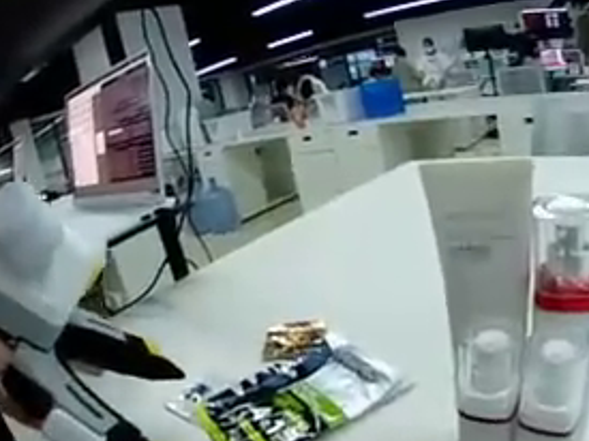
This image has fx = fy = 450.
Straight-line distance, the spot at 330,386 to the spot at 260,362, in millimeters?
The distance is about 93 mm.
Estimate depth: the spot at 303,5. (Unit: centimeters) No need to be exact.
511 cm from the camera.
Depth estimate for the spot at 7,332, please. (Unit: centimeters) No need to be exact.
Somewhere near 20 cm.
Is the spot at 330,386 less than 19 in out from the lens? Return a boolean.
true
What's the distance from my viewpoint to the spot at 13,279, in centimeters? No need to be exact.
Approximately 19 cm.
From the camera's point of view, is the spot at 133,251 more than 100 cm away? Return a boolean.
true
